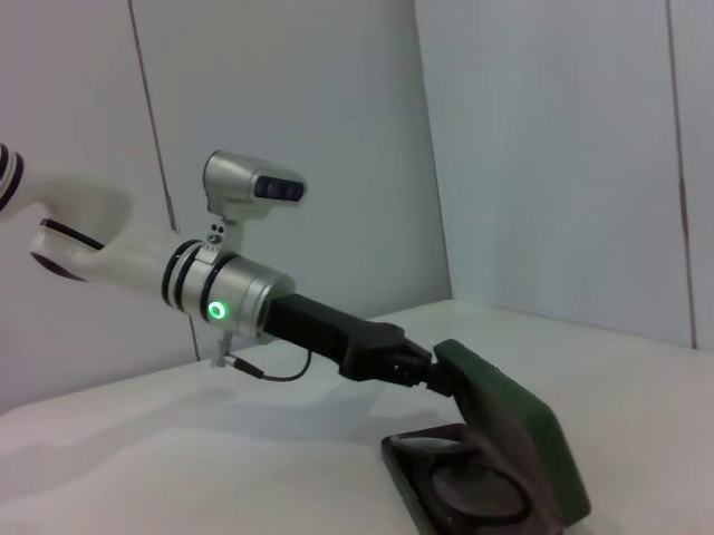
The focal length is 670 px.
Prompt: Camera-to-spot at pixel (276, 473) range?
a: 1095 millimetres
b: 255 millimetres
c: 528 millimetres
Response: c

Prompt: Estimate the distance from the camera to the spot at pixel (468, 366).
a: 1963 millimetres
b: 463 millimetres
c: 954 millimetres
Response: b

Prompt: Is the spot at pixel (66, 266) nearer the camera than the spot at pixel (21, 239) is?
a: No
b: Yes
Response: b

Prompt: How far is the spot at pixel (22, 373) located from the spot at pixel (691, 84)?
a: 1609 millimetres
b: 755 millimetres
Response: b

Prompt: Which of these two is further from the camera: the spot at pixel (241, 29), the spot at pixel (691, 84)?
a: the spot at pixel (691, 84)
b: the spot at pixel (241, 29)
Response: b

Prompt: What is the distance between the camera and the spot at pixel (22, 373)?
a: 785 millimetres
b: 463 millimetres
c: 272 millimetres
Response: a

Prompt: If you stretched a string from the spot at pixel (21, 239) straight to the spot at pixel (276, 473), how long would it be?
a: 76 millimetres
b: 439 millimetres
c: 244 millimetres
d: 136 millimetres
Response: b

